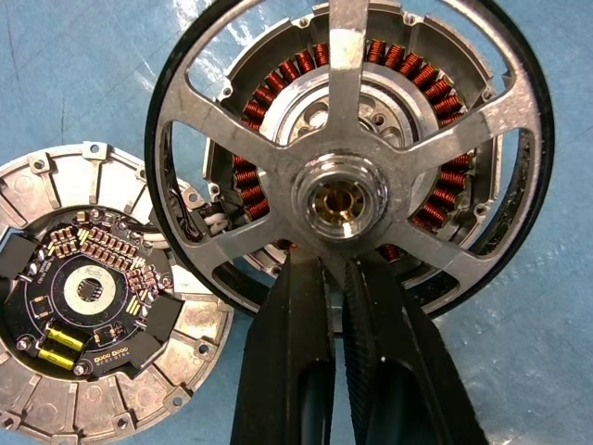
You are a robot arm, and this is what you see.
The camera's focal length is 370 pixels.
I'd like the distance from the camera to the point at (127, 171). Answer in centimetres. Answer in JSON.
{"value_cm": 11.7}
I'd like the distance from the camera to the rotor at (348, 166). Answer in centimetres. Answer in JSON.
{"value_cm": 7.7}
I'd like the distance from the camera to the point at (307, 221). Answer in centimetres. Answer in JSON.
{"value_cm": 8.4}
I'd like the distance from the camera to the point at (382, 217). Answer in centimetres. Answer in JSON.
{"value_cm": 8.3}
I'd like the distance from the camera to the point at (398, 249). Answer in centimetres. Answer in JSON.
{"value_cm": 10.3}
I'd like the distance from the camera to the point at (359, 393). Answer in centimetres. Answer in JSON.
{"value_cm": 6.8}
